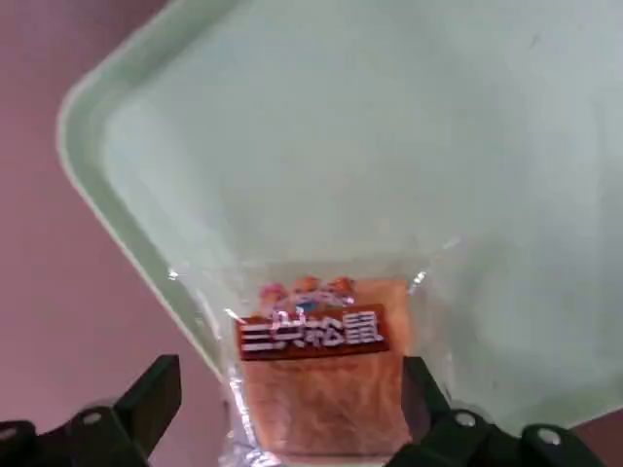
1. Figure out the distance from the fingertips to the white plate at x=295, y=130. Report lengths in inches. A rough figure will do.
4 inches
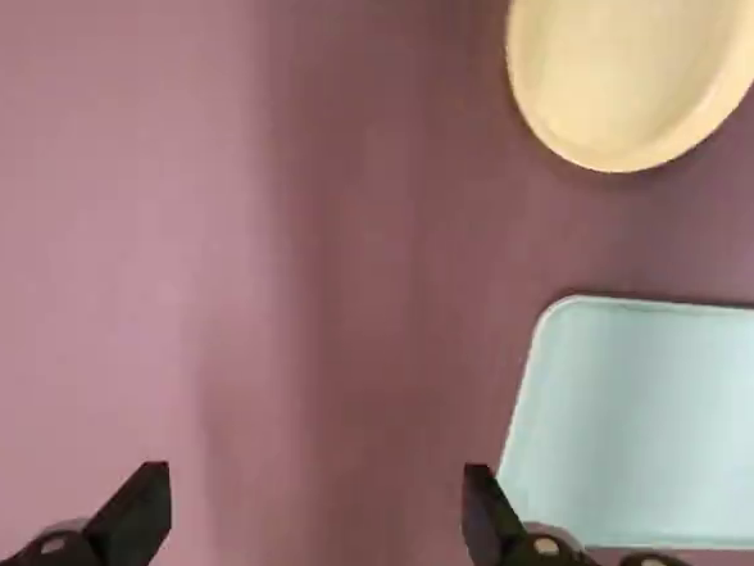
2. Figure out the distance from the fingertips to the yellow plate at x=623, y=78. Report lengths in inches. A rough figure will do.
14 inches
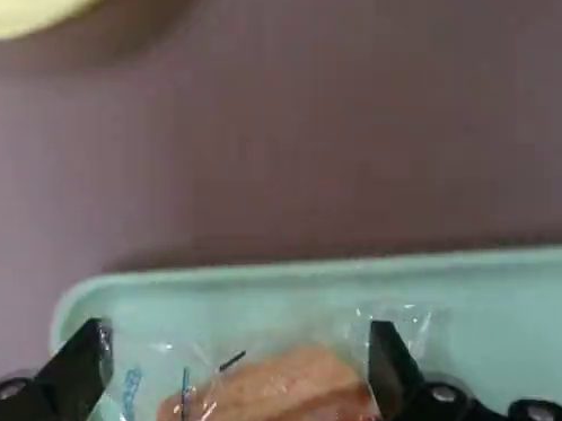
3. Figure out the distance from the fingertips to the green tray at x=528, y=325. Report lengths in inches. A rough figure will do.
4 inches
